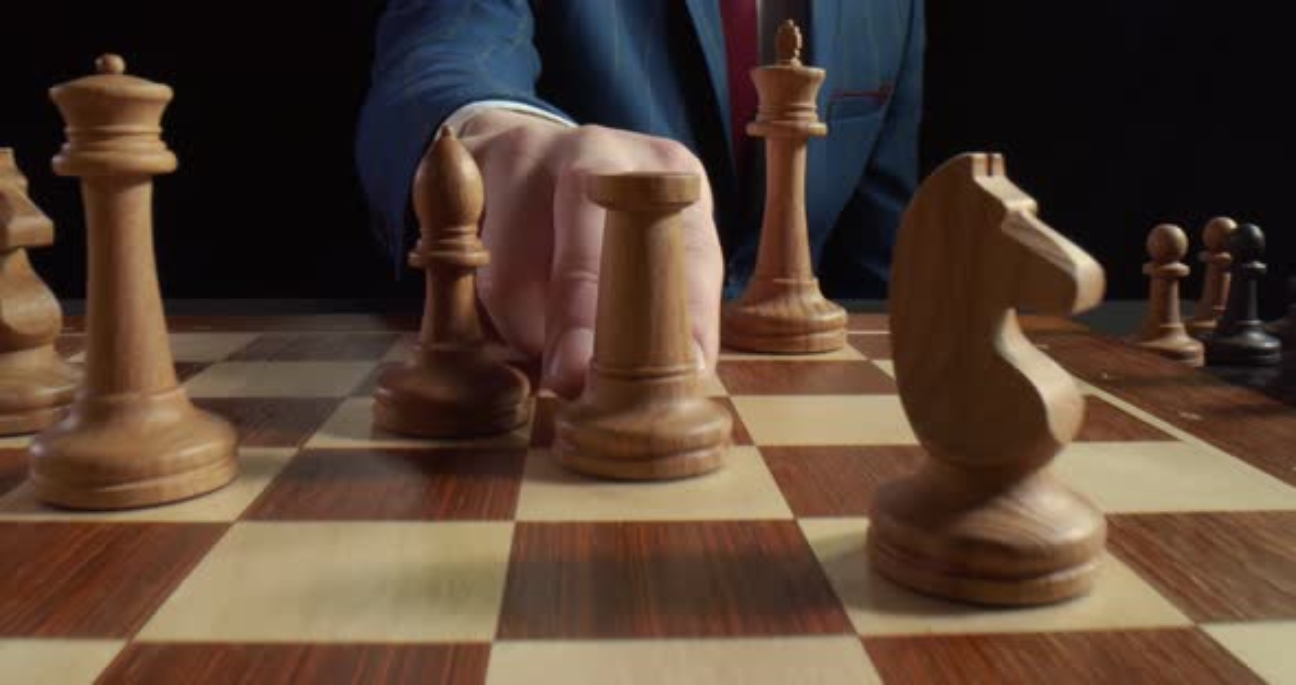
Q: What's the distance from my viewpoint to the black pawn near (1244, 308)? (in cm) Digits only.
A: 63.0
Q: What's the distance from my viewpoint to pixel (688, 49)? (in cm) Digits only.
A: 86.3
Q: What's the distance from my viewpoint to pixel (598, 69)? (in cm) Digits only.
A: 86.9
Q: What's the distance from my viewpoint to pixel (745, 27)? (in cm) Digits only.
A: 88.9
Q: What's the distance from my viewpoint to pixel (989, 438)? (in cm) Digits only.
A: 38.5
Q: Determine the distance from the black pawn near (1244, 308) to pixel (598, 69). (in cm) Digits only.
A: 35.4
